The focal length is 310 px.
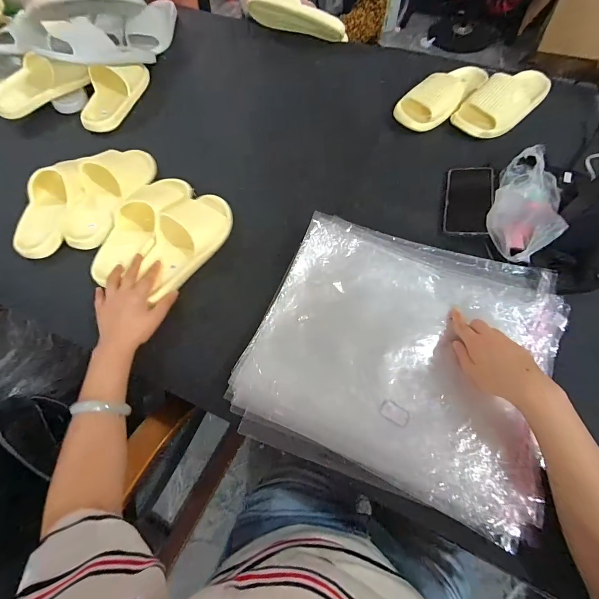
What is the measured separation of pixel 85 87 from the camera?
2.563 feet

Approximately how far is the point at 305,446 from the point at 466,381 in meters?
0.236

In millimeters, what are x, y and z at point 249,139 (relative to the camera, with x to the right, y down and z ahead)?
(-114, -361, 712)

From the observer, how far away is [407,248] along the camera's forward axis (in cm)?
52.6

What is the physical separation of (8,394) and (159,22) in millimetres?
1037

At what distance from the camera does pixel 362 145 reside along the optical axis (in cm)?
68.9

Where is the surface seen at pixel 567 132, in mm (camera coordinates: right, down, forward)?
(572, -357, 673)

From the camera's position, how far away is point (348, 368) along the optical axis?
17.55 inches

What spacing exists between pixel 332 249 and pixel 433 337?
0.204m

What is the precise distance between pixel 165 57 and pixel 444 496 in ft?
3.767

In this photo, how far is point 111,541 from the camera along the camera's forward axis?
0.933 feet

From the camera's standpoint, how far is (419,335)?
1.554 ft

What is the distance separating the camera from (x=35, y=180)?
59.1cm

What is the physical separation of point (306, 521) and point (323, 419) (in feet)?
0.744

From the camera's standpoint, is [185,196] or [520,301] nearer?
[520,301]

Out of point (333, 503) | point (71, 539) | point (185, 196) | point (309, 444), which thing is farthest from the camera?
point (185, 196)

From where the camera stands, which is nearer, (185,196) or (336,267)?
(336,267)

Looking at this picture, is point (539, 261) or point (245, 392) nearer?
point (245, 392)

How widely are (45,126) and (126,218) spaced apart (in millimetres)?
464

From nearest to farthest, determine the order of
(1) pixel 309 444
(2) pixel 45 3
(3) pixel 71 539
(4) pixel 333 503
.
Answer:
(3) pixel 71 539 < (1) pixel 309 444 < (4) pixel 333 503 < (2) pixel 45 3

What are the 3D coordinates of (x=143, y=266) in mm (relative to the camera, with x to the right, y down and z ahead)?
(-263, -56, 532)

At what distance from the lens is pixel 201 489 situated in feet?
3.662

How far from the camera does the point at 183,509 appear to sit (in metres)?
1.087
